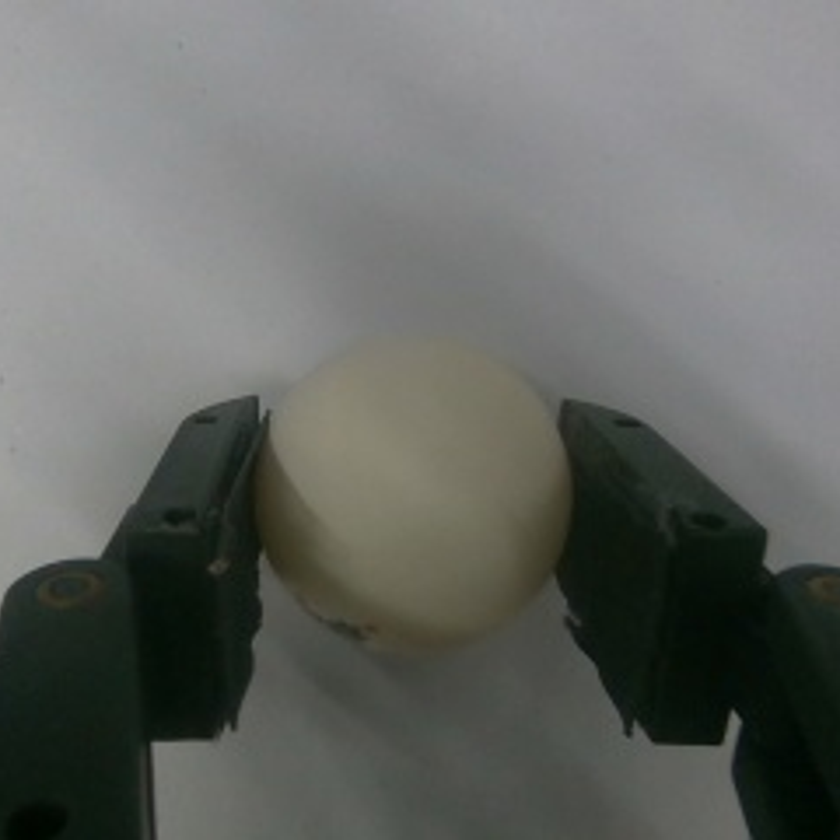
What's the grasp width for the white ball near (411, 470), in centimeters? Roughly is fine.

4 cm

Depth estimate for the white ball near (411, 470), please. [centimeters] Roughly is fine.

8 cm

